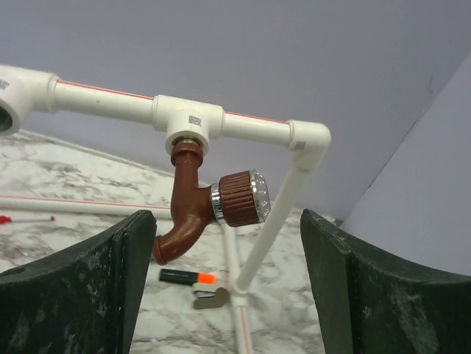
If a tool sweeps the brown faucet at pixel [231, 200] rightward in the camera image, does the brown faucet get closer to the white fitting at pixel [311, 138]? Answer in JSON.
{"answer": "yes"}
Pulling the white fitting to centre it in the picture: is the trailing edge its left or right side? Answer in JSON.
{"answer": "right"}
